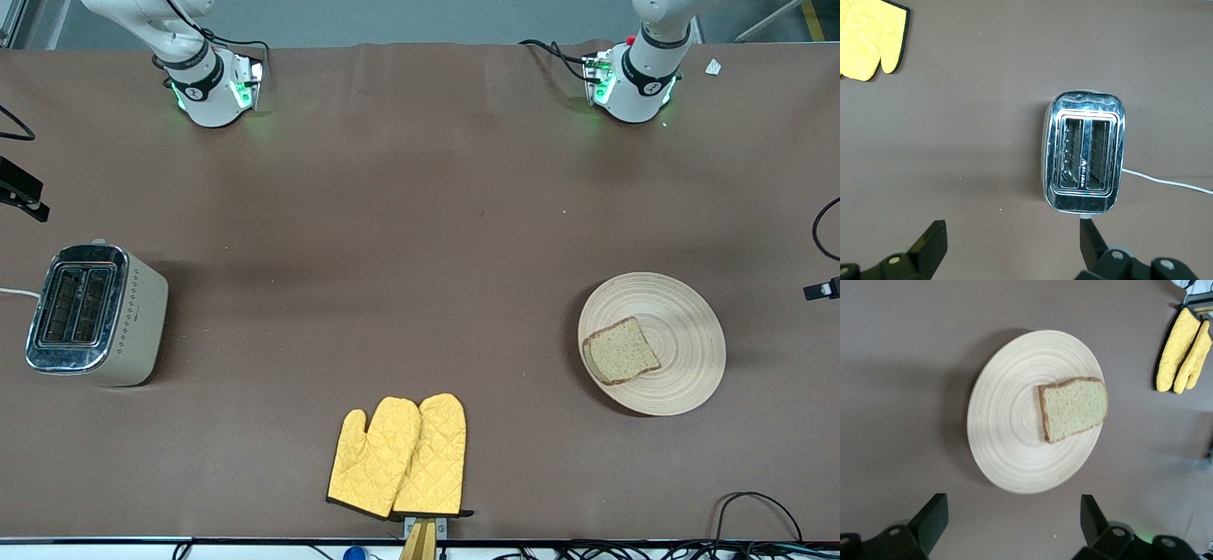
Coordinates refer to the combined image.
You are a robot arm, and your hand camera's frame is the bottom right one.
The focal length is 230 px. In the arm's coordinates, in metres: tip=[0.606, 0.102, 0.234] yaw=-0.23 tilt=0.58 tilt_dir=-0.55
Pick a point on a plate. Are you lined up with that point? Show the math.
Plate: at (1006, 420)
Spot straight below the gripper: (942, 429)
Error right in the picture: about 0.110 m
Error up in the picture: about 0.001 m
Picture right, in the arm's axes = (cos(yaw), sin(yaw)) = (cos(-0.23), sin(-0.23)) = (0.974, -0.228)
Picture up, in the arm's axes = (-sin(yaw), cos(yaw)) = (0.228, 0.974)
Move = error right * picture right + error up * picture up = 0.110 * (0.974, -0.228) + 0.001 * (0.228, 0.974) = (0.107, -0.024) m
Target = tip + move = (0.606, 0.102) + (0.107, -0.024) = (0.713, 0.078) m
Distance to move = sqrt(0.107^2 + (-0.024)^2) = 0.110 m
Lined up (within 0.02 m)? 0.110 >= 0.02, so no
